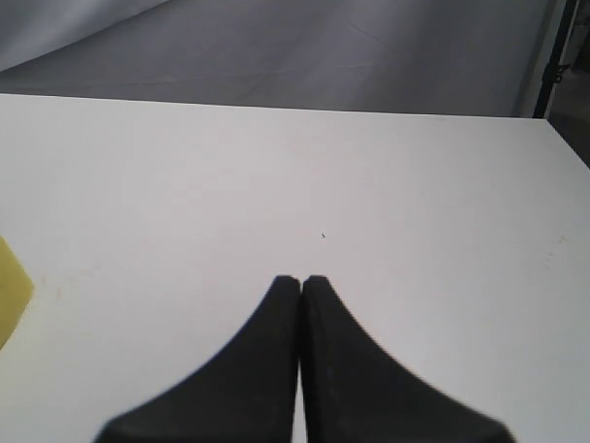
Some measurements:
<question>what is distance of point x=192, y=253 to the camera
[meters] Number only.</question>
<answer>0.386</answer>
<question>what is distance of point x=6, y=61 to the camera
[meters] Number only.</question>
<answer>1.024</answer>
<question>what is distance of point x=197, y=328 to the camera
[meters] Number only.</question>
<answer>0.326</answer>
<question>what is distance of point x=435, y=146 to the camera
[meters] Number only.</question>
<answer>0.547</answer>
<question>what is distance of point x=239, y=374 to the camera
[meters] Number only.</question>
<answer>0.072</answer>
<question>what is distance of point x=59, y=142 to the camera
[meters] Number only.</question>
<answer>0.515</answer>
